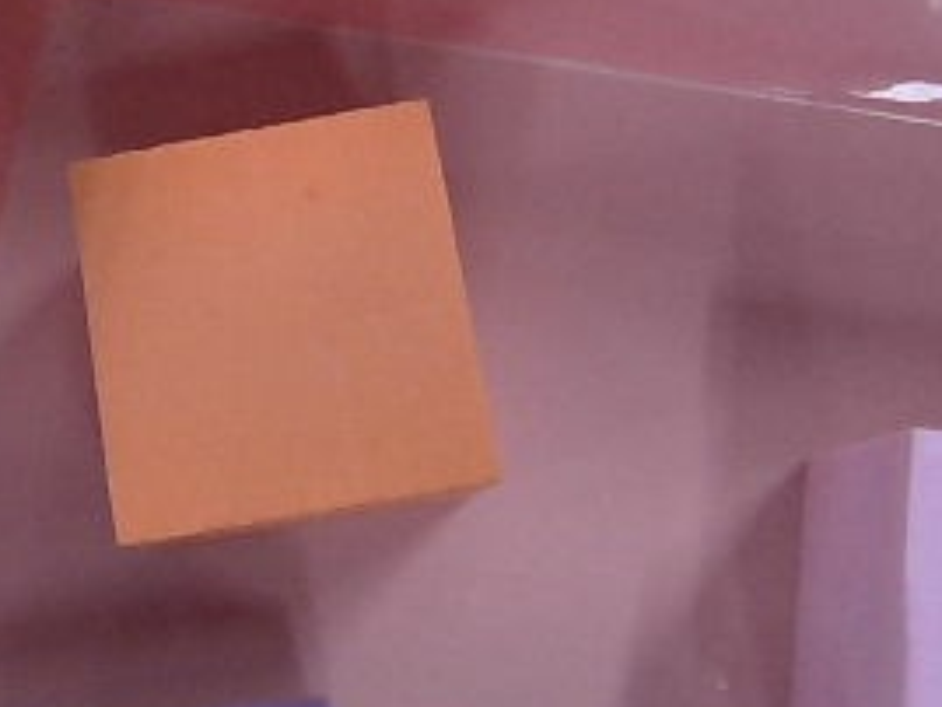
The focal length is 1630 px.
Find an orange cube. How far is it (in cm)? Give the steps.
Position in the image: (271, 271)
Edges: (244, 133), (309, 513)
Apparent size = sqrt((309 - 244)**2 + (513 - 133)**2) = 386 px
Actual size ~ 6.3 cm
Distance = focal length * actual size / apparent size = 1630 * 6.3 / 386 = 26.6 cm
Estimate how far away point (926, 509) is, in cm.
25.2
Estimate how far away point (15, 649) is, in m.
0.313
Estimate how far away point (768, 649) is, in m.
0.304
